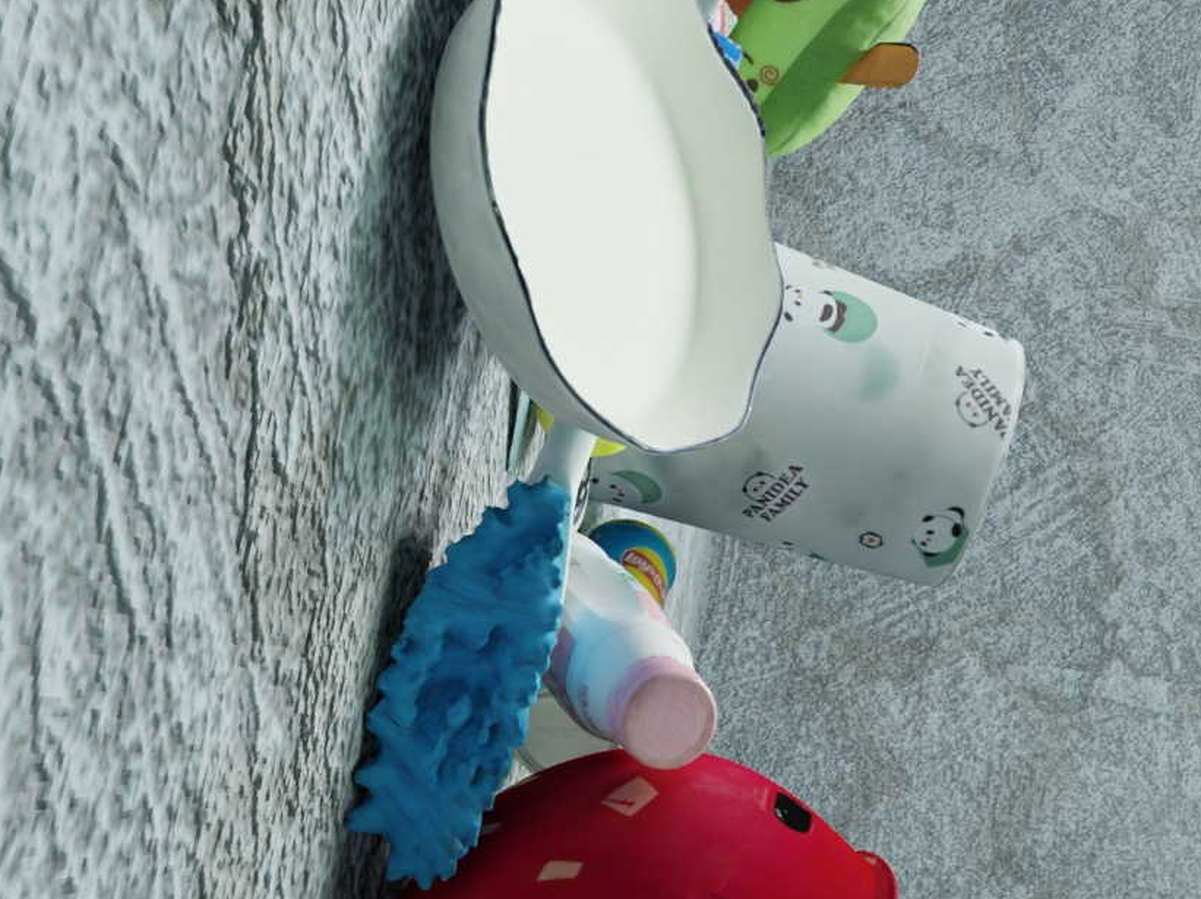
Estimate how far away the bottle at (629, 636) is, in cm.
60.4
